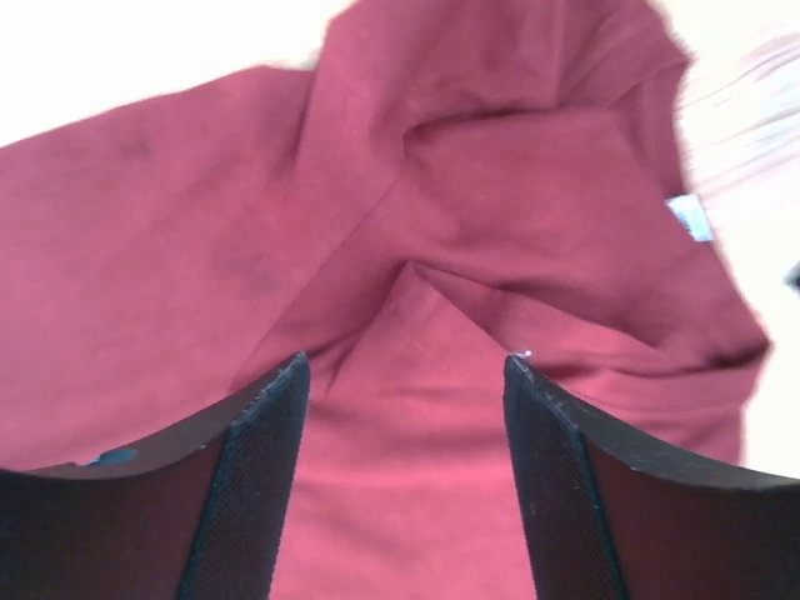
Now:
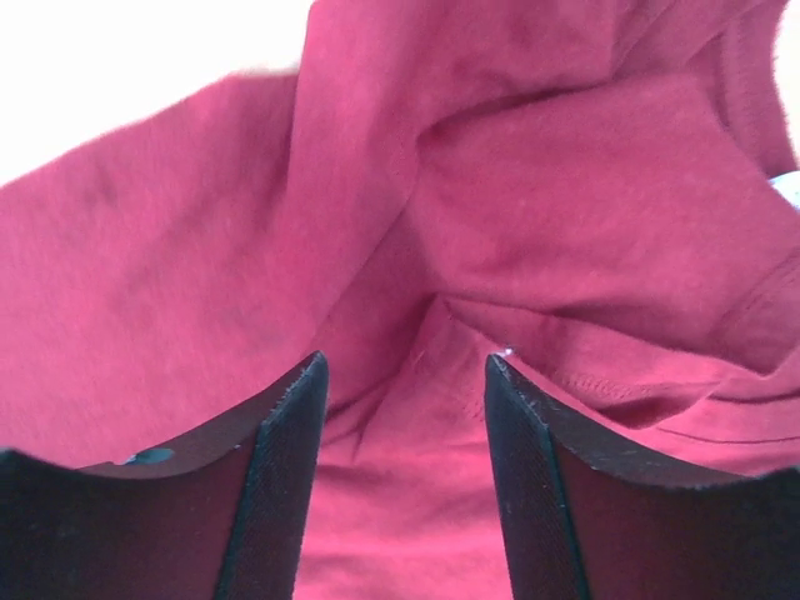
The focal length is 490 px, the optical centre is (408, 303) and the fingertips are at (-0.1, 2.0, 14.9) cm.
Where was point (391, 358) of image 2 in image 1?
[367, 307]
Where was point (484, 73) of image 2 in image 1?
[460, 90]
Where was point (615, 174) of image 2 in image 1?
[554, 181]
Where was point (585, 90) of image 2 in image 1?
[535, 113]
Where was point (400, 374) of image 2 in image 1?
[373, 322]
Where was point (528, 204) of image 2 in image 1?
[486, 198]
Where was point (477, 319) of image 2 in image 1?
[439, 284]
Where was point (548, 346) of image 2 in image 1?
[493, 311]
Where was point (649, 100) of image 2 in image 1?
[583, 127]
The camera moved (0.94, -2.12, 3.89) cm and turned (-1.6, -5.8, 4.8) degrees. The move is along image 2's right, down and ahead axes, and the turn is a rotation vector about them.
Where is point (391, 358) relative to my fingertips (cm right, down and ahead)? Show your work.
Same point in image 1: (367, 307)
Lens distortion: small
Without the rotation = (367, 307) rotated by (1.6, 5.8, -4.8) degrees = (417, 295)
Parallax in y = 295 - 358 = -63 px
Pixels from centre = 295 - 303 = -8 px
Depth = (focal length * move down - pixels from centre * move ahead) / parallax = (490 * (-2.12) - (-8) * 3.89) / (-63) = (-1038.8 - (-31.12)) / (-63) = -1007.68 / (-63) = 16.0 cm
Right of the camera = (x - centre x) * depth / focal length = (391 - 408) * 16.0 / 490 = -0.6 cm
Down from the camera = (y - centre y) * depth / focal length = (358 - 303) * 16.0 / 490 = 1.8 cm
Offset = (right, down, depth) - fingertips = (-0.6, 1.8, 16.0) - (-0.1, 2.0, 14.9) = (-0.5, -0.2, 1.1) cm
Would closing now pinch that exact spot? maybe
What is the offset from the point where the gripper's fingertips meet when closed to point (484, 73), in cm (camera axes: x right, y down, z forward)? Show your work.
Same point in image 1: (460, 90)
Lens distortion: small
Without the rotation = (460, 90) rotated by (1.6, 5.8, -4.8) degrees = (493, 64)
Parallax in x = 493 - 484 = 9 px, too small to triangulate
Estimated depth ~ 15.6 cm
Right of the camera = (x - centre x) * depth / focal length = (484 - 408) * 15.6 / 490 = 2.4 cm
Down from the camera = (y - centre y) * depth / focal length = (73 - 303) * 15.6 / 490 = -7.3 cm
Offset = (right, down, depth) - fingertips = (2.4, -7.3, 15.6) - (-0.1, 2.0, 14.9) = (2.5, -9.3, 0.7) cm
Would closing now pinch that exact spot? no
